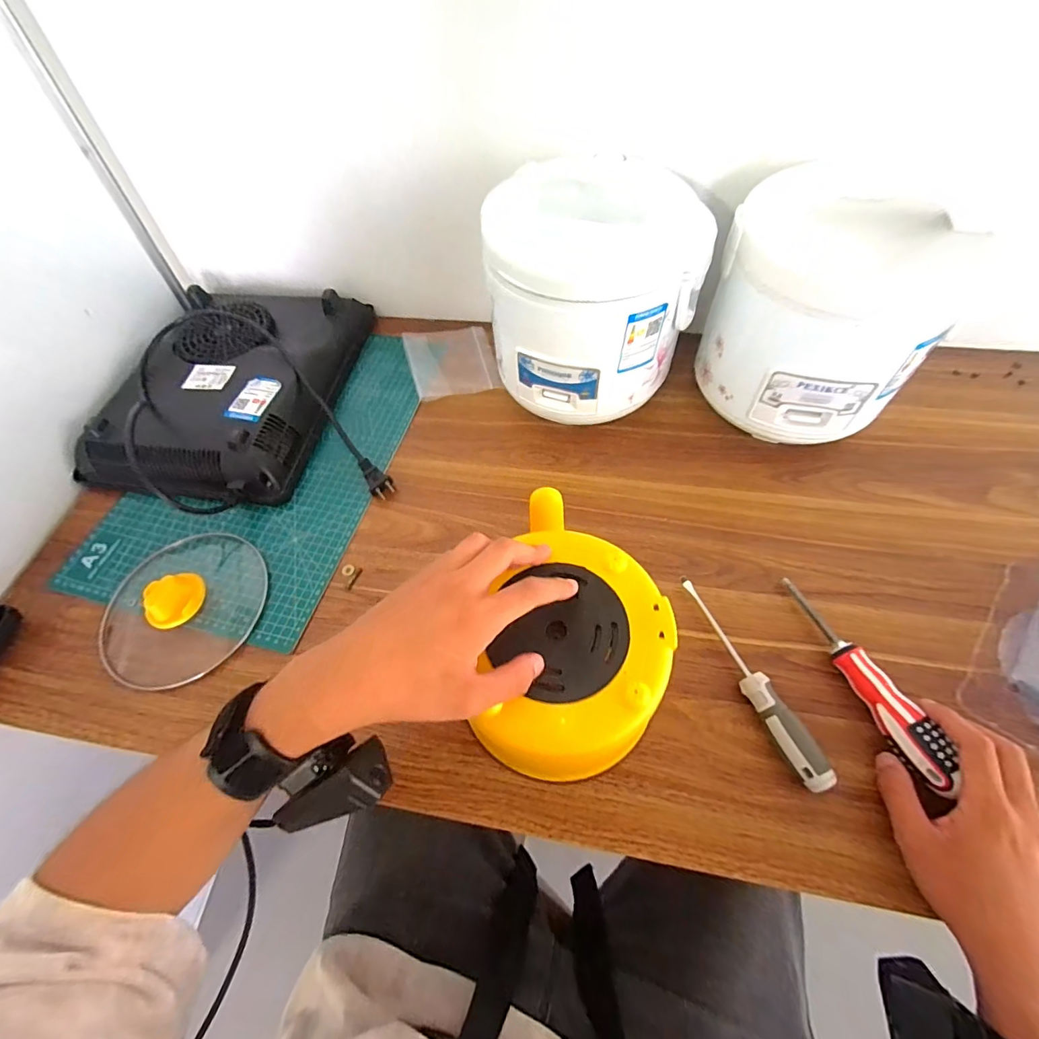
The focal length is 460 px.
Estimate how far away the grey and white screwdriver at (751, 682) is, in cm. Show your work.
Edge pixels: (682, 587), (830, 790)
True size across the line of sight: about 21.0 cm
Size in pixels = sqrt((830 - 682)^2 + (790 - 587)^2) = 251 px
Depth = focal length * true size / size in pixels = 460 * 21.0 / 251 = 38.5 cm
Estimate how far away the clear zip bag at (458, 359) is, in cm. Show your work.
Edge pixels: (409, 368), (493, 355)
True size across the line of sight: about 11.5 cm
Size in pixels = sqrt((493 - 409)^2 + (368 - 355)^2) = 85 px
Depth = focal length * true size / size in pixels = 460 * 11.5 / 85 = 62.2 cm
